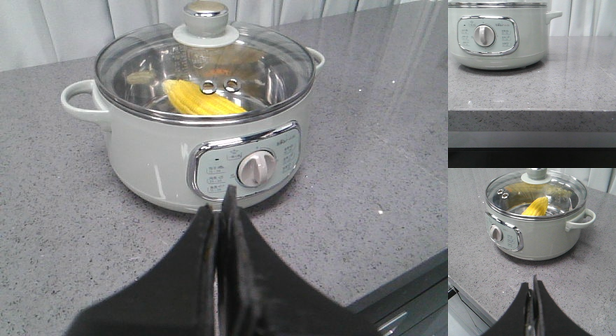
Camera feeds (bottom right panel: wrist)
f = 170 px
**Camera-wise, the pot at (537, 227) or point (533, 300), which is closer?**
point (533, 300)

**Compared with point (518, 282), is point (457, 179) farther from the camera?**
yes

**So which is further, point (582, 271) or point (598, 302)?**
point (582, 271)

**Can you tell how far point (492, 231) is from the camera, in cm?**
roughly 37.1 centimeters

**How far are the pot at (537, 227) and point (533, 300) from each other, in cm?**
roughly 25.2 centimeters

